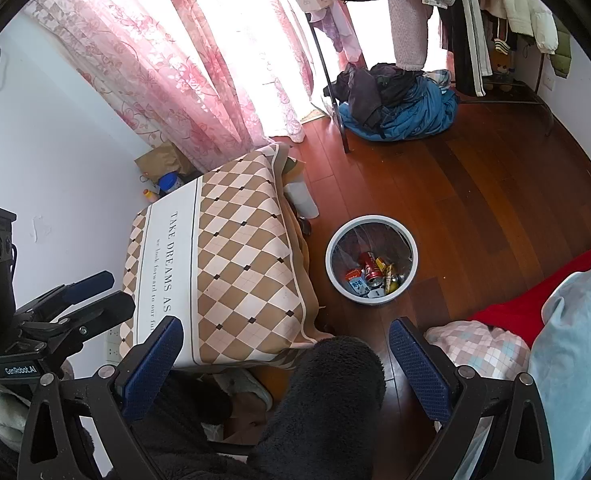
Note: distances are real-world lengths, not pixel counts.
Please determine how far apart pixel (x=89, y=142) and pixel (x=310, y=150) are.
127.1 centimeters.
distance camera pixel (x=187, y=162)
140.9 centimeters.
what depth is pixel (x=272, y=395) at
81.9 centimeters.
